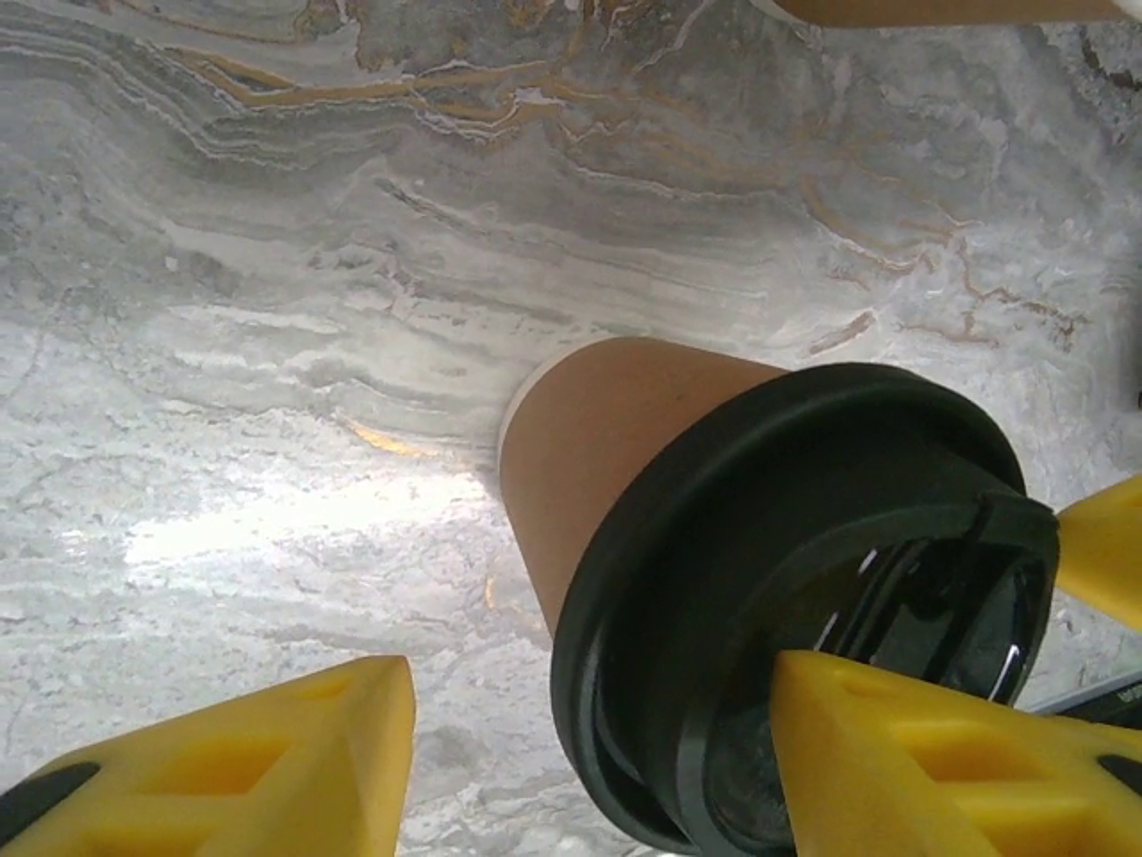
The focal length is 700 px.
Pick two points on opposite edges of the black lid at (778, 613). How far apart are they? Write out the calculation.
True span ≈ 8.2 cm
Endpoints: (571, 758), (1011, 451)
Span in the image = √((1011 − 571)² + (758 − 451)²) = 537 px
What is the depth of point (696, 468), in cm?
9.0
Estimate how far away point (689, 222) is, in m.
0.181
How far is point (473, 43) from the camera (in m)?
0.148
